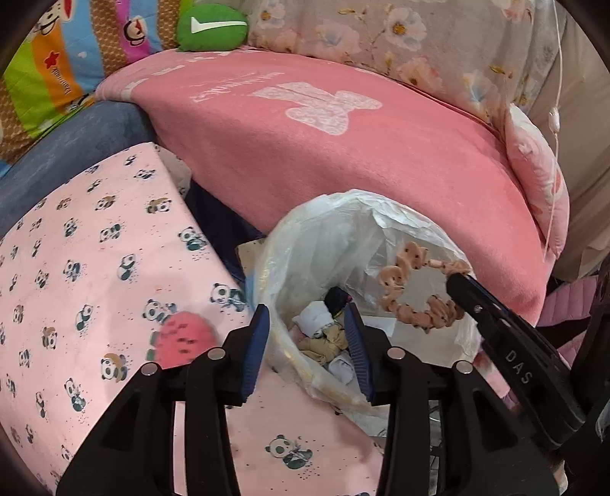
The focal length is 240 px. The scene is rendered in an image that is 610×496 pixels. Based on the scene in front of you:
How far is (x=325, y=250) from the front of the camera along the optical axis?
1.136ft

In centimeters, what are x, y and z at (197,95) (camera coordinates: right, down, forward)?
(-22.6, -31.8, 37.5)

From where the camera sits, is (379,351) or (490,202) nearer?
(379,351)

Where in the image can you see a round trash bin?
(305, 243)

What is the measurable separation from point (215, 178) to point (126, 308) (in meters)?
0.362

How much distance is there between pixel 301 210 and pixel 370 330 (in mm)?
177

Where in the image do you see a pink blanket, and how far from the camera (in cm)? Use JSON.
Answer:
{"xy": [343, 153], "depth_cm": 31.3}

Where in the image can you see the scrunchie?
(404, 289)

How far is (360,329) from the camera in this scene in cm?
9.4

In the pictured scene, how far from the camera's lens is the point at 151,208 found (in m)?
0.250

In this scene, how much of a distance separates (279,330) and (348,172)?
9.29 inches

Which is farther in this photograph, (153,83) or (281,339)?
(153,83)

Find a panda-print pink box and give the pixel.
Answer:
[95,266]

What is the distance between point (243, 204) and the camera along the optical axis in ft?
1.537

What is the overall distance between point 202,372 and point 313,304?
0.348 meters

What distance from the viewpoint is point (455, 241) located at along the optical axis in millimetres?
287

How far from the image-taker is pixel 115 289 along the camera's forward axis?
0.184 metres

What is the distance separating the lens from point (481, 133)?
54.6 cm

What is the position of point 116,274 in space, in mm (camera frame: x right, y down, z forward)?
(-206, 29, 193)

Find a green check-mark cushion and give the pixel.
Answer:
(211, 26)

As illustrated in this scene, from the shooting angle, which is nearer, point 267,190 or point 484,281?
point 484,281

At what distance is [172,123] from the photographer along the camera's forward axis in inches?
16.90
